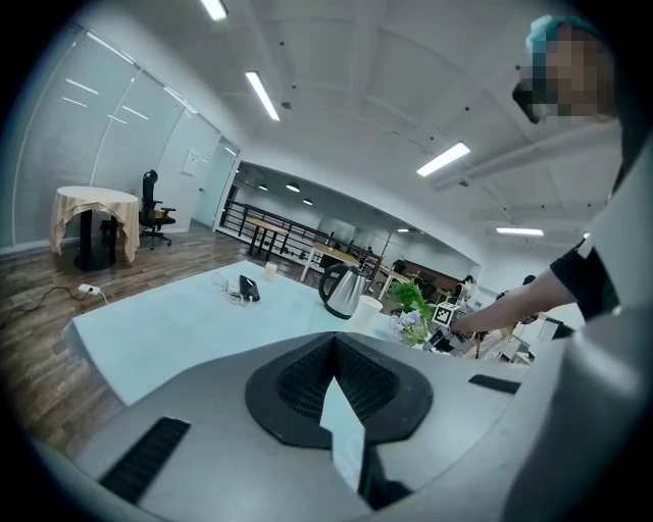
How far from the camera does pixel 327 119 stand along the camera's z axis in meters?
2.914

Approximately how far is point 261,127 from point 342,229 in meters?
3.838

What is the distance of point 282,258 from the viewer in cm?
396.0

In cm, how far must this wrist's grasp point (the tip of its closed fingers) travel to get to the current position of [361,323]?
26.5

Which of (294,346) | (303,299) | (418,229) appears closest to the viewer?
(294,346)

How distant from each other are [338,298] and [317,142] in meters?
4.170

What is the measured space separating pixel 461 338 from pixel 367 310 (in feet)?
1.260

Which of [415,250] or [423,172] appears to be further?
[415,250]

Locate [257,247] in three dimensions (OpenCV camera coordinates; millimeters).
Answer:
(-1872, -320, 3776)

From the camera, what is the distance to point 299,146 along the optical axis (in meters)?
3.428

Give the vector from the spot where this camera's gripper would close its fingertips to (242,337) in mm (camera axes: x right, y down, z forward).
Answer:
(-227, 143, 222)

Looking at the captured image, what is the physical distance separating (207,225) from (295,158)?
3151 millimetres

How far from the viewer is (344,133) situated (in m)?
3.175

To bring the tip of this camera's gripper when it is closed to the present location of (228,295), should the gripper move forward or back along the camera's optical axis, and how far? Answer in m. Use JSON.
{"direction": "forward", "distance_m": 0.351}

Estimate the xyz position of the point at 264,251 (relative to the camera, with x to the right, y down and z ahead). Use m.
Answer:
(-1.713, -0.218, 3.877)

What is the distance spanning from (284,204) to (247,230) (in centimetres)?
142.9

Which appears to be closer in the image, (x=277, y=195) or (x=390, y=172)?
(x=390, y=172)

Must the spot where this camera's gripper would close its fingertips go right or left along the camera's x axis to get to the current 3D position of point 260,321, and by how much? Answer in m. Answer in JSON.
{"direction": "left", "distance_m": 0.215}

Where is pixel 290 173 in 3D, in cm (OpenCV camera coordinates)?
(-103.3, -224.1, 365.6)

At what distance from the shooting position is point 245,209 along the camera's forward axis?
13.923ft

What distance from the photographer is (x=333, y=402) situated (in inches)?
10.21

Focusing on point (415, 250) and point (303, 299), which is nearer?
point (303, 299)

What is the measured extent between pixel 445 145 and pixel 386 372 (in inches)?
156.55

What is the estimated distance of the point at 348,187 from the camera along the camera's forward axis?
12.103 feet

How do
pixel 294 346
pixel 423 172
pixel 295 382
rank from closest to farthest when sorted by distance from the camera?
pixel 295 382 < pixel 294 346 < pixel 423 172

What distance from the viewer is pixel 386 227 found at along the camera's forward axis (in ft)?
15.509

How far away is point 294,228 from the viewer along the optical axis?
15.152ft
